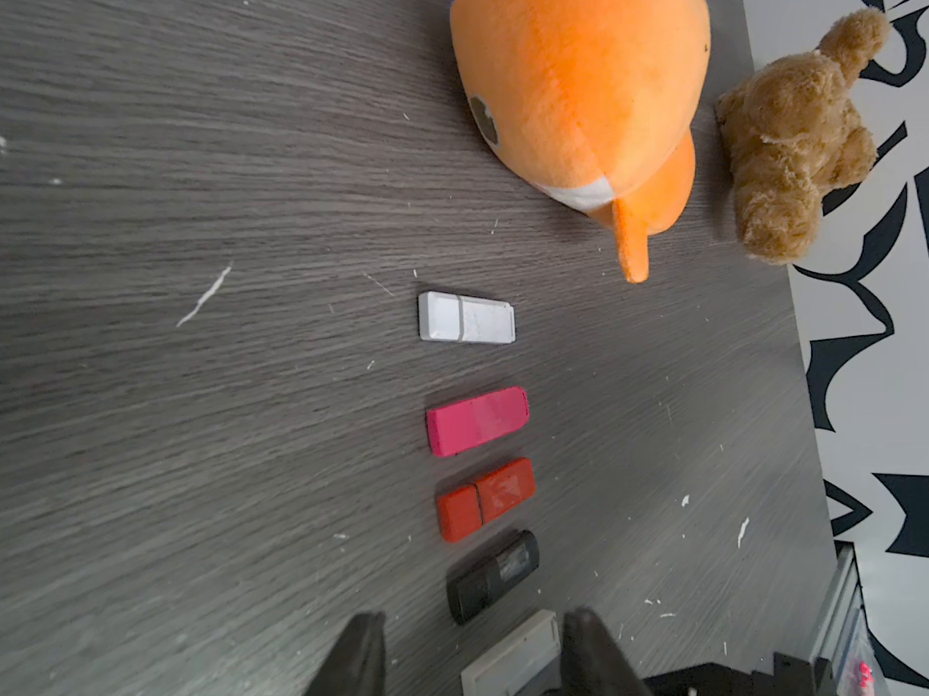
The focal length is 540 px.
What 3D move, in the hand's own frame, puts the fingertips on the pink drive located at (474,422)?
right by 0.4 cm, down by 4.3 cm, forward by 12.6 cm
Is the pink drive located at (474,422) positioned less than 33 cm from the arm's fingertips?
yes
